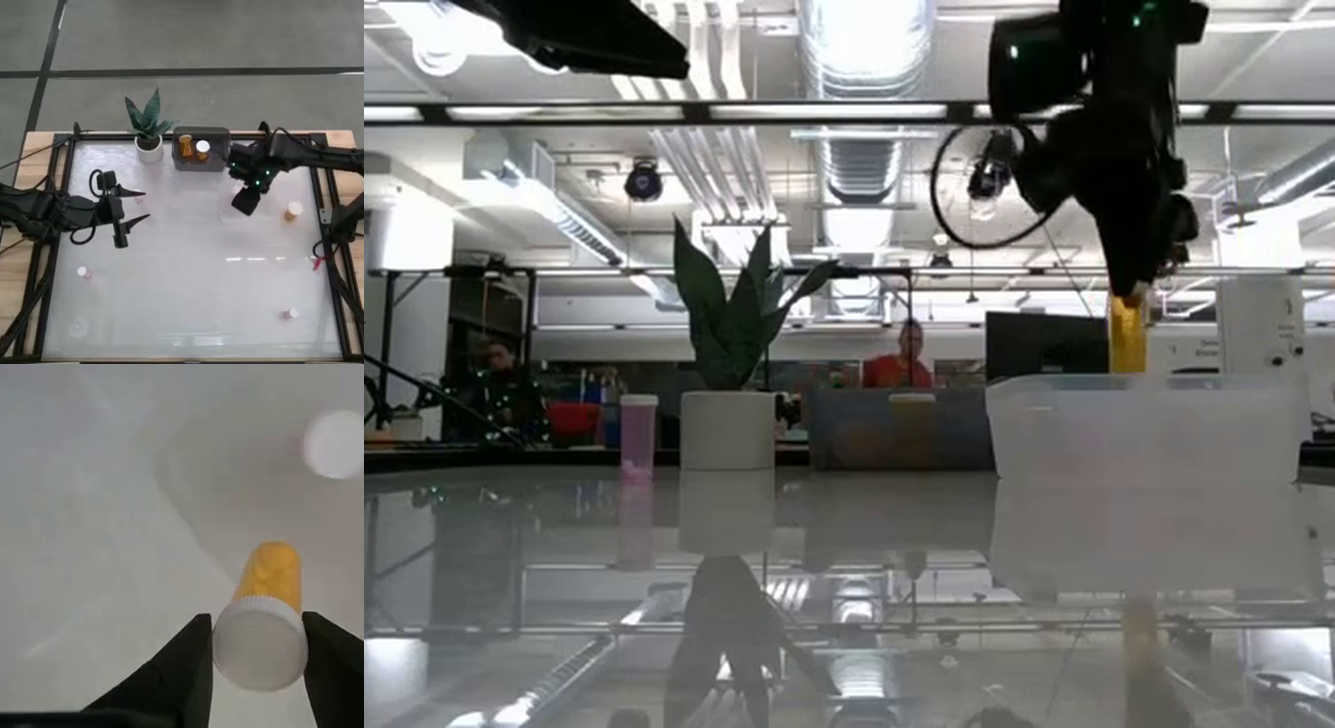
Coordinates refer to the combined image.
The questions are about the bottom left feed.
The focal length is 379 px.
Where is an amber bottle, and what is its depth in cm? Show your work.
Location: (264, 599)
Edge pixels: (216, 620), (301, 614)
Span in the image = sqrt((301 - 216)^2 + (620 - 614)^2) = 85 px
Actual span ≈ 2.3 cm
Distance = focal length * actual span / span in the image = 379 * 2.3 / 85 = 10.3 cm
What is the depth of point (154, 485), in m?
0.227
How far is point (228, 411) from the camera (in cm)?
21.0
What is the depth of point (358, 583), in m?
0.230
